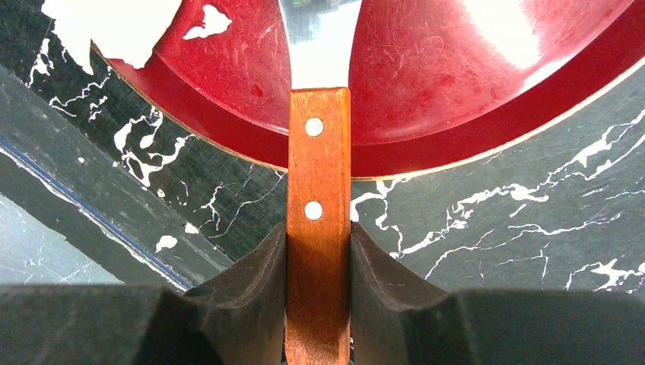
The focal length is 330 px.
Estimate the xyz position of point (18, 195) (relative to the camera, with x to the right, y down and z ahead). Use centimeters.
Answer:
(-26.1, 0.8, 28.0)

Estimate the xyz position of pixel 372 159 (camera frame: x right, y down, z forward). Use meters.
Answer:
(0.027, -0.015, 0.182)

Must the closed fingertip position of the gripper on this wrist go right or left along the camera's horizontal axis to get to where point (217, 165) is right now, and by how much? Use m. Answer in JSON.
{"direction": "left", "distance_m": 0.064}

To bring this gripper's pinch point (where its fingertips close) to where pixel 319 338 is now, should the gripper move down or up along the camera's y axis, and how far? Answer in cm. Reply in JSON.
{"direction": "down", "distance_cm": 3.8}

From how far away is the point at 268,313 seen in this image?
7.9cm

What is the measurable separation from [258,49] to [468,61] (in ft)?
0.353

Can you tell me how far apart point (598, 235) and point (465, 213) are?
0.253 ft

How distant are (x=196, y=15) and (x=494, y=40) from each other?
0.489 ft

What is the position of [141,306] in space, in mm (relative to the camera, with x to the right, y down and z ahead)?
(-18, 12, 33)

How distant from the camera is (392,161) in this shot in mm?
178

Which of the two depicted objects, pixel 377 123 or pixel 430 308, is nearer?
pixel 430 308

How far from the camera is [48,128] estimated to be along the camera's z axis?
241 millimetres

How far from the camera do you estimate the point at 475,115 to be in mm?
171

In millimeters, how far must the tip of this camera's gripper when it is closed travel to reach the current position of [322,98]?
58

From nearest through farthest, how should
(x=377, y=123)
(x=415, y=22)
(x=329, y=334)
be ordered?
1. (x=329, y=334)
2. (x=415, y=22)
3. (x=377, y=123)

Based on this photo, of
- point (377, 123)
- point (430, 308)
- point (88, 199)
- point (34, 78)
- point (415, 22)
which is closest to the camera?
point (430, 308)

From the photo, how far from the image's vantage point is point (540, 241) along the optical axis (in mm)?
205

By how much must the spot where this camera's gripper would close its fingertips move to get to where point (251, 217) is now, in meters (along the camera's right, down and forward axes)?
(-0.045, 0.006, 0.093)

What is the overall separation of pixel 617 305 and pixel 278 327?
8.1 centimetres

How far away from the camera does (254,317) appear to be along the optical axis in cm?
6.2

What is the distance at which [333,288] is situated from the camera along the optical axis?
12.0 cm

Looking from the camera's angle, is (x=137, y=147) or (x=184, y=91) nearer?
(x=184, y=91)

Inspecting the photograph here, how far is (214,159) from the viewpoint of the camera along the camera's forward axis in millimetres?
223

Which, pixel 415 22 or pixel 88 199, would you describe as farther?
pixel 88 199

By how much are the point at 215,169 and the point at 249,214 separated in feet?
0.132

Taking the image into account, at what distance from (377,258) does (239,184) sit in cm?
15.2

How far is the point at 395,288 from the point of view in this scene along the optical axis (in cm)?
7.5
